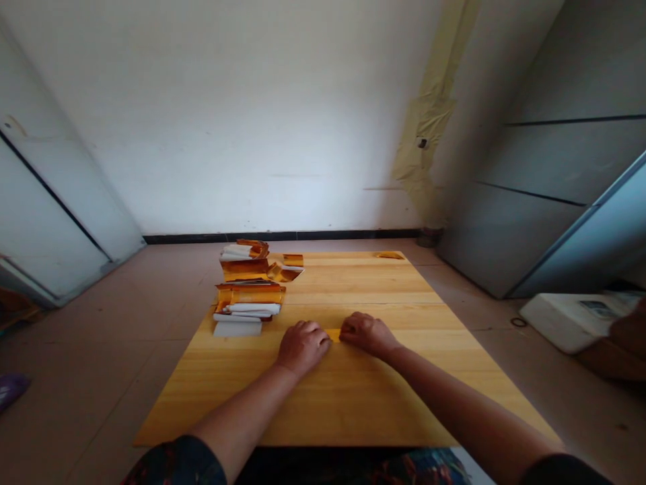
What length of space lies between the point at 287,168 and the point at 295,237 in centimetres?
77.4

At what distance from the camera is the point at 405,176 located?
157.2cm

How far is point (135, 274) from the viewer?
56.12 inches

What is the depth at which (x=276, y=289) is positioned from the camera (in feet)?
1.78

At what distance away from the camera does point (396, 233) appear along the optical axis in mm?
1946

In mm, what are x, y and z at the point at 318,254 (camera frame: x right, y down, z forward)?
(-19, 57, 789)

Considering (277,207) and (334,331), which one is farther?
(277,207)

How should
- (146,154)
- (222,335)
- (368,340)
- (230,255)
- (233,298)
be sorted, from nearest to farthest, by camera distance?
1. (368,340)
2. (222,335)
3. (233,298)
4. (230,255)
5. (146,154)

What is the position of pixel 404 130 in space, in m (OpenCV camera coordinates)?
(0.511, -0.943, 1.371)

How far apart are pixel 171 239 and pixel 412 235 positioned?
7.010 ft

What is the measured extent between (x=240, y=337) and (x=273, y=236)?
4.771ft

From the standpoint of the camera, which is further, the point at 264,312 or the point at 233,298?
the point at 233,298

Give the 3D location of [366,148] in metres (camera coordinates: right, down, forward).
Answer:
(0.289, -0.843, 1.441)

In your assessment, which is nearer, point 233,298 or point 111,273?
point 233,298

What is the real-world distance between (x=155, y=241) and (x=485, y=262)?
8.214 ft

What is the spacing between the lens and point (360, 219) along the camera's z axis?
1.84 meters

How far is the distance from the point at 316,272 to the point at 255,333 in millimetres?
284

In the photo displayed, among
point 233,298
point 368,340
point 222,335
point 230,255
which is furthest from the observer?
point 230,255

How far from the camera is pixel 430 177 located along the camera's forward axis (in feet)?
5.11

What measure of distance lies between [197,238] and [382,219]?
1688 mm

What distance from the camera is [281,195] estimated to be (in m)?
1.65

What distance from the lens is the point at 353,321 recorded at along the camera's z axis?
1.467 feet

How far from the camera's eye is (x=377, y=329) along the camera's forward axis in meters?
0.42
